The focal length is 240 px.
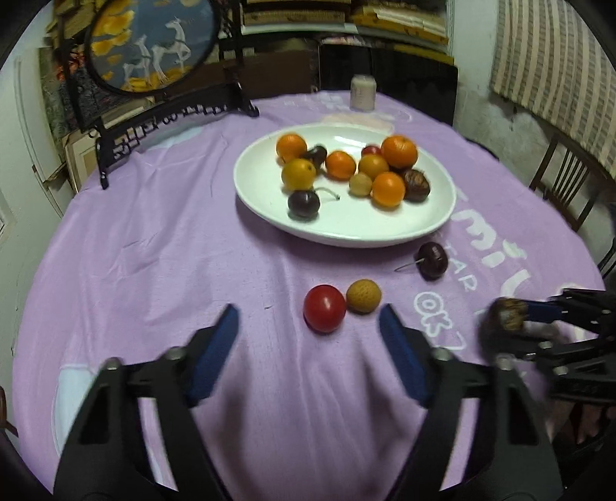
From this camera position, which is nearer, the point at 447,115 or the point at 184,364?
the point at 184,364

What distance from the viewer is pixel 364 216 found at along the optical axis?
0.233 m

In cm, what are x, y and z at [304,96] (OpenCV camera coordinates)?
(-1.1, -44.1, 61.1)

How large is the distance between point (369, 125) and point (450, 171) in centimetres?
20.1

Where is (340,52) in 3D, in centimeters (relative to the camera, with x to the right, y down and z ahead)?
(16.5, -97.0, 89.7)

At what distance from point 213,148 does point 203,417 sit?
38.3 cm

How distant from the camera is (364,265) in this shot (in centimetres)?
19.9

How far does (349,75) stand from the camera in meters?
1.001

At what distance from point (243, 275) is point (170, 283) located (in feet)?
0.223

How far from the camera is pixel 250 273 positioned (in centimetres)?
19.4

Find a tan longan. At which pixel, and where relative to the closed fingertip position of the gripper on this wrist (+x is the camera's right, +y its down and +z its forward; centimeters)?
[364,296], offset (3.9, 0.1, 2.8)

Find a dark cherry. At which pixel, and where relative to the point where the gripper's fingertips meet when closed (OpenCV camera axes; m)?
[433,260], offset (0.104, -0.021, 0.045)

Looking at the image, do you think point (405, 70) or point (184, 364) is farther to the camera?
point (405, 70)

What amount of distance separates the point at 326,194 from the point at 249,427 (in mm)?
229

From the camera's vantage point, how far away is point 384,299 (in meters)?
0.176

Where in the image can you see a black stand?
(153, 58)

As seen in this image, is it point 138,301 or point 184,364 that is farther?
point 138,301

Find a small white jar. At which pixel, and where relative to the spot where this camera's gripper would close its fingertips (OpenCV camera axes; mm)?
[362, 91], offset (133, -405, 348)

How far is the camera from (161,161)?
1.188ft

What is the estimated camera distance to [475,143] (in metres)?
1.196

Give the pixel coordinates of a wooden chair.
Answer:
(566, 185)

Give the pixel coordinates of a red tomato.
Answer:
[323, 308]

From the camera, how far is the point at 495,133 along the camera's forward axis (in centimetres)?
104.3
